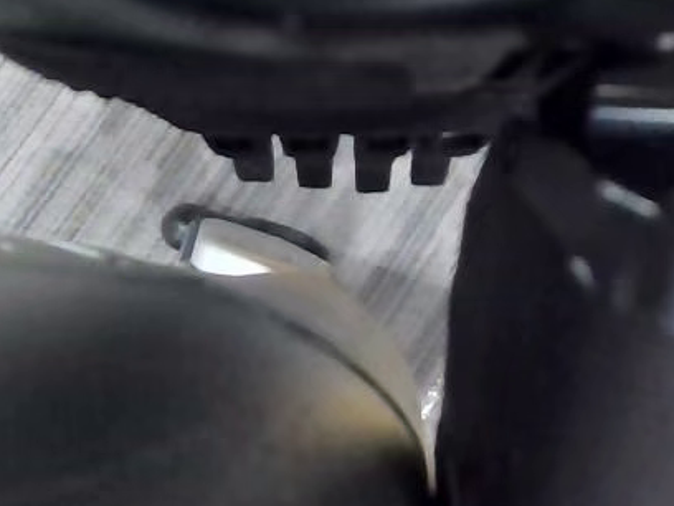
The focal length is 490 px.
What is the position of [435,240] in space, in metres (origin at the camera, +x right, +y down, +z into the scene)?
(0.130, -0.016, 0.651)

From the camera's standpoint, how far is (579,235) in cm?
4.4

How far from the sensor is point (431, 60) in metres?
0.052

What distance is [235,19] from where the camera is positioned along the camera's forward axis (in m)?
0.047

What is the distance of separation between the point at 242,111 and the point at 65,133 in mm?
604

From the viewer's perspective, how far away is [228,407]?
63mm

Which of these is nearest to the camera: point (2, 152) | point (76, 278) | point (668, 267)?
point (668, 267)

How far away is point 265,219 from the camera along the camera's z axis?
613 mm

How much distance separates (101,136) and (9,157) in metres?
0.109

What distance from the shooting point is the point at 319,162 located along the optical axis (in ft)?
0.400

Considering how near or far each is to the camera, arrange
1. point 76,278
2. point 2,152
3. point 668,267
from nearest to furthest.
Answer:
point 668,267, point 76,278, point 2,152

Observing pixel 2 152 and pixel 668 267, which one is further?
pixel 2 152

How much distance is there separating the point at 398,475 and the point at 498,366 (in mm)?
24

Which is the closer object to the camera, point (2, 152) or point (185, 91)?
point (185, 91)

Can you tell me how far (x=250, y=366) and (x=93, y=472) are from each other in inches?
0.97

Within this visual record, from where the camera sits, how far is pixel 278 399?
0.067m

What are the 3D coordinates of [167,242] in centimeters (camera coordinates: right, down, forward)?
(-20.8, -1.3, 60.5)

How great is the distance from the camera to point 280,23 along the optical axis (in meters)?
0.047

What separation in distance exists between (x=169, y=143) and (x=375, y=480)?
0.583 meters

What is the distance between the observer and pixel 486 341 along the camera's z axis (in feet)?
0.182

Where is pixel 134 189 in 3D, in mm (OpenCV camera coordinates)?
(-243, -76, 590)

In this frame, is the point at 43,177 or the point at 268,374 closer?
the point at 268,374

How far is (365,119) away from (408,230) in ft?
1.907
